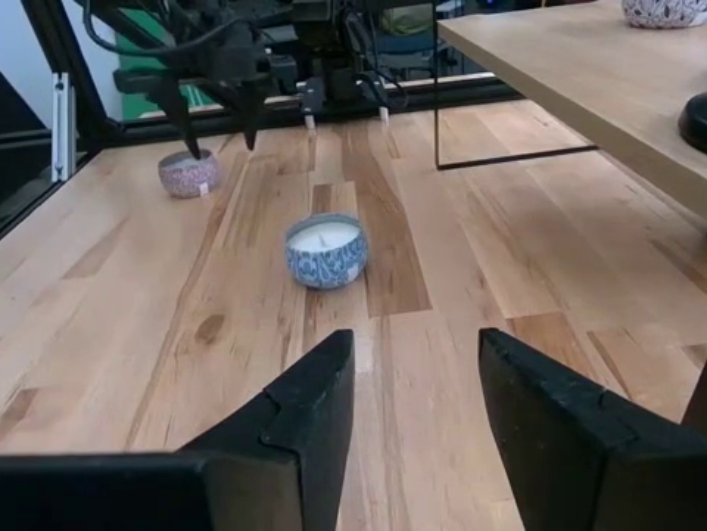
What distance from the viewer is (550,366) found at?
83 millimetres

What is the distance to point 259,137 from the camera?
67.7 centimetres

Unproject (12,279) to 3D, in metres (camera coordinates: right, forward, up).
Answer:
(-0.297, 0.430, -0.012)

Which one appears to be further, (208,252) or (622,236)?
(208,252)

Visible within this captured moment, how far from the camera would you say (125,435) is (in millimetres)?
271

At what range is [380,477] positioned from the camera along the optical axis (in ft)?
0.752

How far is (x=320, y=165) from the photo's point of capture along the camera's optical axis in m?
0.569

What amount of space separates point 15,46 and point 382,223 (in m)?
3.231

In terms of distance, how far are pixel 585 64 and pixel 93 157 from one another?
66.8 centimetres

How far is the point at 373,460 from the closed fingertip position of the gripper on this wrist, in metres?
0.150

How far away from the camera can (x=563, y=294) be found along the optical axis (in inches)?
12.67

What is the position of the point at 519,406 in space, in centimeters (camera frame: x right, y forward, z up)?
(2.9, 8.1, -2.4)

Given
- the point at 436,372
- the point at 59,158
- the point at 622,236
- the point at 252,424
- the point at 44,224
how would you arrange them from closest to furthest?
1. the point at 252,424
2. the point at 436,372
3. the point at 622,236
4. the point at 44,224
5. the point at 59,158

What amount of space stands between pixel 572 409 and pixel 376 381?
0.219 meters

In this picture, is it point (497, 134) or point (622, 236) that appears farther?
point (497, 134)

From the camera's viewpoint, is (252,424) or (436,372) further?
(436,372)

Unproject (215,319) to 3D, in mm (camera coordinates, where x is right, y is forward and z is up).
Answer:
(-98, 348, -39)

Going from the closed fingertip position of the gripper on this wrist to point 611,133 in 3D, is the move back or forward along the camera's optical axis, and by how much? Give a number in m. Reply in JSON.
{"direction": "forward", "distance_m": 0.064}

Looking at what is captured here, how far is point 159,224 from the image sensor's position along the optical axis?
1.593ft

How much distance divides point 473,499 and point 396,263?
19.9cm

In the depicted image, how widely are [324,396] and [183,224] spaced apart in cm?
44.2

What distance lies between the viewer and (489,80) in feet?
2.441

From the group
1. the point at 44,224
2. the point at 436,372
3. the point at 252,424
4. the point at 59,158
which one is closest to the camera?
the point at 252,424

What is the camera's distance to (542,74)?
9.56 inches

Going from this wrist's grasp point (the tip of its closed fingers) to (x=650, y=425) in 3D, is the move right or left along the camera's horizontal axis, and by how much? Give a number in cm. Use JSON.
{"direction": "right", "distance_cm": 2.3}

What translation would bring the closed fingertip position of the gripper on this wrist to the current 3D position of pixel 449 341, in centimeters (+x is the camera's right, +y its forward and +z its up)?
(4.4, 19.1, -2.9)

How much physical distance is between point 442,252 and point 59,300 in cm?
31.0
